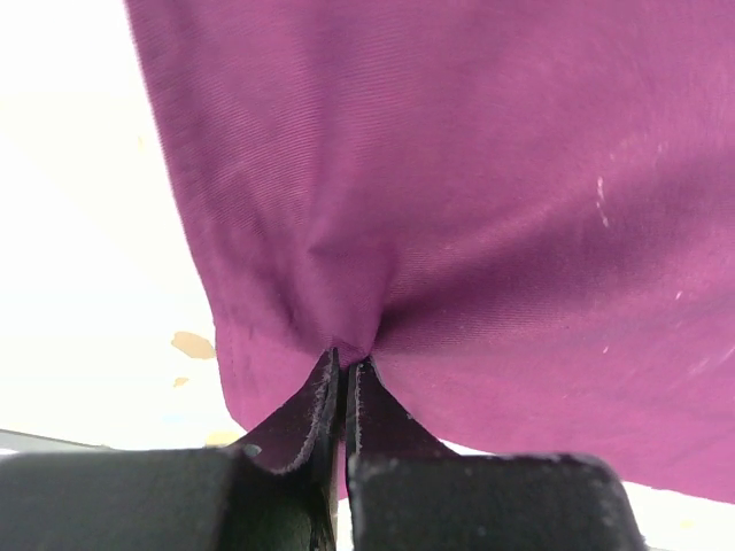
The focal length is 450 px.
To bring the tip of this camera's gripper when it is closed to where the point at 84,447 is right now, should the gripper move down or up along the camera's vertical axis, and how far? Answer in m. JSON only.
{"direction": "down", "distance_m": 0.060}

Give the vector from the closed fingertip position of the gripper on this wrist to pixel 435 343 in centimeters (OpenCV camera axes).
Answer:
(2.9, -0.3, 0.3)

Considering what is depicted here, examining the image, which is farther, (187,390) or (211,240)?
(187,390)

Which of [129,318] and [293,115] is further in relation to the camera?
[129,318]

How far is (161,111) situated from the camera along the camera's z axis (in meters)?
0.112

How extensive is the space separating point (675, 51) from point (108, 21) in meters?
0.125

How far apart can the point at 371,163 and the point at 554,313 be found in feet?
0.242

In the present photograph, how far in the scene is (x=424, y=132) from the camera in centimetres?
11.1

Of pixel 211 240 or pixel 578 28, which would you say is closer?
pixel 578 28

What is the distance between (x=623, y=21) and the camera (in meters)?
0.093

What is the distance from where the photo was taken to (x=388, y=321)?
14.9cm

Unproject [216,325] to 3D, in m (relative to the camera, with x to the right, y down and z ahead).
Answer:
(-0.057, 0.016, 0.159)

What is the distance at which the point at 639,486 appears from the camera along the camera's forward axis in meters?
0.217

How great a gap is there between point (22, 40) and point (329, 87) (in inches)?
2.83

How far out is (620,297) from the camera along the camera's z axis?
5.30 inches

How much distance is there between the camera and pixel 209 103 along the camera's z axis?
111mm

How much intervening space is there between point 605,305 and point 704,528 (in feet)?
0.669

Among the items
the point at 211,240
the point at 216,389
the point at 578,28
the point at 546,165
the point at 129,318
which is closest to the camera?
the point at 578,28

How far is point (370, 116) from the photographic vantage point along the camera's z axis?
10.9 cm

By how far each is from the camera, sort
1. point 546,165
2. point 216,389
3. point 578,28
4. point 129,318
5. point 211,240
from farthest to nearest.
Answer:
point 216,389
point 129,318
point 211,240
point 546,165
point 578,28

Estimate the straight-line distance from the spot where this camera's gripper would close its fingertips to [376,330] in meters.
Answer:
0.011

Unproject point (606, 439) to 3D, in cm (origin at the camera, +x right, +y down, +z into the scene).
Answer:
(10.1, 6.9, 19.2)

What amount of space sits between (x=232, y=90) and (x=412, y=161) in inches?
1.89

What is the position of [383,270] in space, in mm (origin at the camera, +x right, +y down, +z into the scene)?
(2, -3, 137)

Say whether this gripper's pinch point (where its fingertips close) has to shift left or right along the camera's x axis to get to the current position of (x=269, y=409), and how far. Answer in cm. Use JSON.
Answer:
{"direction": "left", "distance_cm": 3.5}

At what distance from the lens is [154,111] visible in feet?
0.367

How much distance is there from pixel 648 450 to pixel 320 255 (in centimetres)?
17.3
